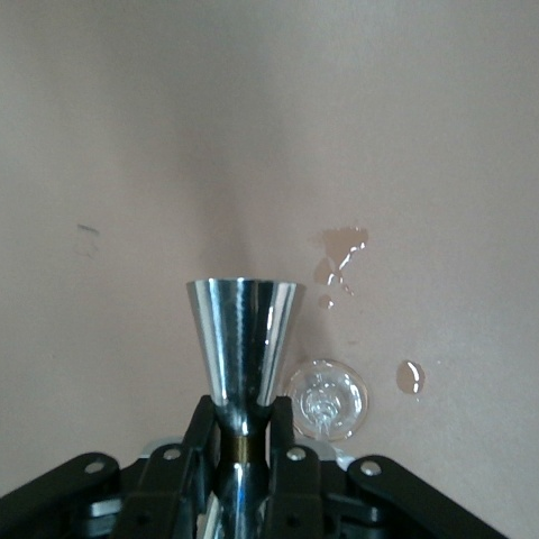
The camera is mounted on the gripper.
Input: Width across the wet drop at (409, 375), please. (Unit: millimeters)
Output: 21 millimeters
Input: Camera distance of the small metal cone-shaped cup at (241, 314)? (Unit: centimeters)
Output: 13 centimeters
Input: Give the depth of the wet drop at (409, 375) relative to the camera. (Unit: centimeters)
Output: 34 centimeters
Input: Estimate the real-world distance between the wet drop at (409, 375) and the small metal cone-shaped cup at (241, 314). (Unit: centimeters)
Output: 24 centimeters
